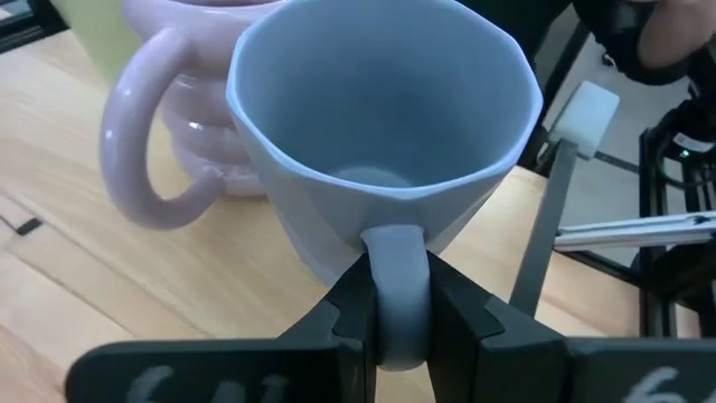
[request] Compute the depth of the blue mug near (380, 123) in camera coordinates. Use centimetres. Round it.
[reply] 15
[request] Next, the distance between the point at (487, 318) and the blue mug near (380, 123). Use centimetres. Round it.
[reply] 11
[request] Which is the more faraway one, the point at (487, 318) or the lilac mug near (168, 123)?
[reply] lilac mug near (168, 123)
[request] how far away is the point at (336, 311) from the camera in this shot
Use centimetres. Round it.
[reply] 7
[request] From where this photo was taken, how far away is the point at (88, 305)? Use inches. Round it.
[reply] 12
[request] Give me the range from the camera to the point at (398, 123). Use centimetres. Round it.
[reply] 15
